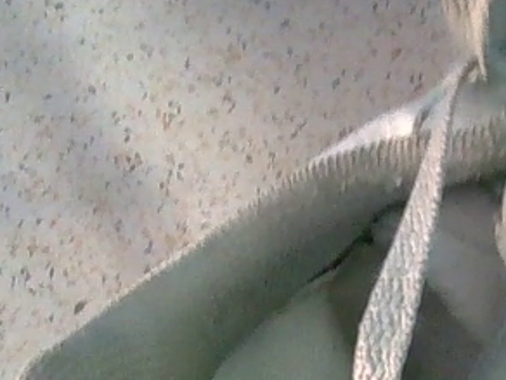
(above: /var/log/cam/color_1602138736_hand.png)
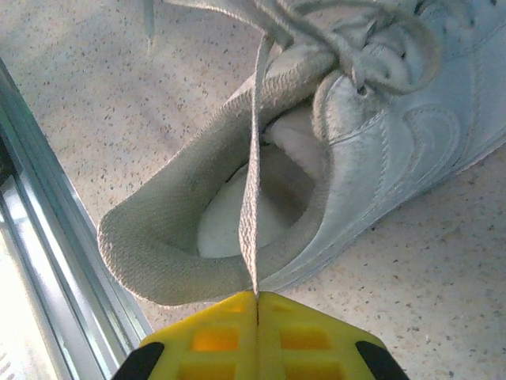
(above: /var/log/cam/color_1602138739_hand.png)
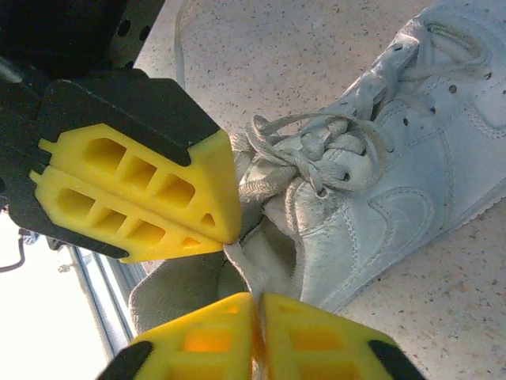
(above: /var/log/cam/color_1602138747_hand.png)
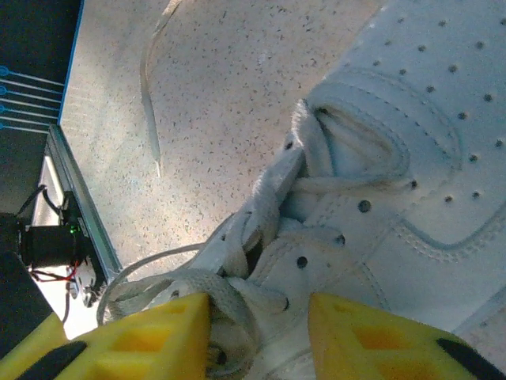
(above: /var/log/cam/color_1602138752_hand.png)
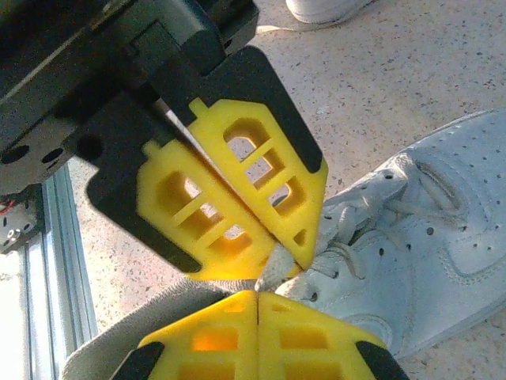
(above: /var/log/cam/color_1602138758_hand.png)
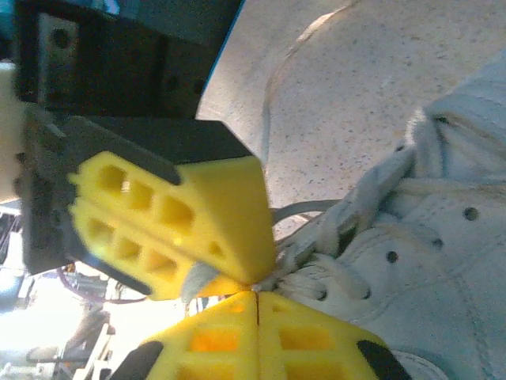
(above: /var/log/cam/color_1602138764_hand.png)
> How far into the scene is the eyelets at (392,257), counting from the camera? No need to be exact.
4 in
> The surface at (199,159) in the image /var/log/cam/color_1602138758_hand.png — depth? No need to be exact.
3 in
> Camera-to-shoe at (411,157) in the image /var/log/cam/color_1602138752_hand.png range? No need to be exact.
3 in
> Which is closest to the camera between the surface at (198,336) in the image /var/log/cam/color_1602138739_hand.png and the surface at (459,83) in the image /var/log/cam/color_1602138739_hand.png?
the surface at (198,336) in the image /var/log/cam/color_1602138739_hand.png
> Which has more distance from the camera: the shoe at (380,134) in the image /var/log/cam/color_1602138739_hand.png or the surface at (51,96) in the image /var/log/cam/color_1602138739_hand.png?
the surface at (51,96) in the image /var/log/cam/color_1602138739_hand.png
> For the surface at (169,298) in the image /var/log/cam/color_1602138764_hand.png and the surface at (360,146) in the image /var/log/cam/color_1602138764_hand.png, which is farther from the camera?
the surface at (360,146) in the image /var/log/cam/color_1602138764_hand.png
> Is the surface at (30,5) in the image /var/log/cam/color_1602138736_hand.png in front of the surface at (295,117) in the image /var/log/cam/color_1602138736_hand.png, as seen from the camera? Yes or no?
no
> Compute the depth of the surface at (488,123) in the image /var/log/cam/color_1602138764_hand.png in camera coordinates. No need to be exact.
3 in
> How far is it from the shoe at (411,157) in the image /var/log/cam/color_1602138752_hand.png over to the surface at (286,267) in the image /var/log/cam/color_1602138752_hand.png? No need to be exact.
2 in
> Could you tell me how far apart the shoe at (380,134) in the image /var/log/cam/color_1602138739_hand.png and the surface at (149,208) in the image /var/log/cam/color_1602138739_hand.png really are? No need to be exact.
4 in
